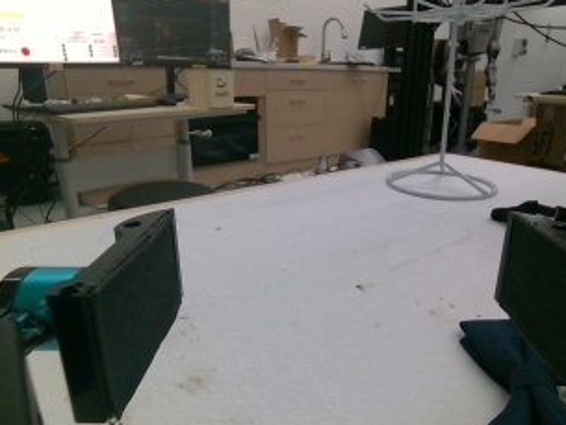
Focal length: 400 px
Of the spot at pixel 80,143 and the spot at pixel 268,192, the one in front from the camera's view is the spot at pixel 268,192.
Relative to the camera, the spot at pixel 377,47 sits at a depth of 3.27 m.
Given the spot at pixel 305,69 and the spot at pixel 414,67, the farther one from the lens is the spot at pixel 305,69.
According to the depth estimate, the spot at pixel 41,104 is 1.49 m from the camera.
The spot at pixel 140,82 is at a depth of 2.47 m.
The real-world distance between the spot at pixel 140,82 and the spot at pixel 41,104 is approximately 1.06 m.
